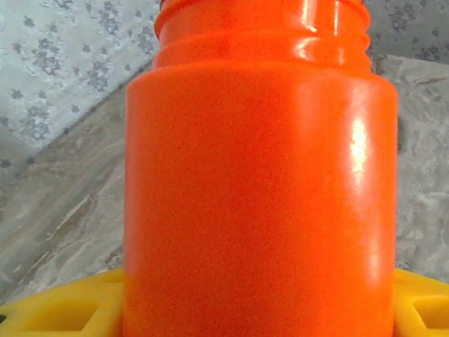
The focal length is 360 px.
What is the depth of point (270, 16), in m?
0.05
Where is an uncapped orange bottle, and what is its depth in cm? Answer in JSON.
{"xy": [257, 204], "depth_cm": 4.9}
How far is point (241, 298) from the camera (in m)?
0.05
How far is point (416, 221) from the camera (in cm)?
35.2
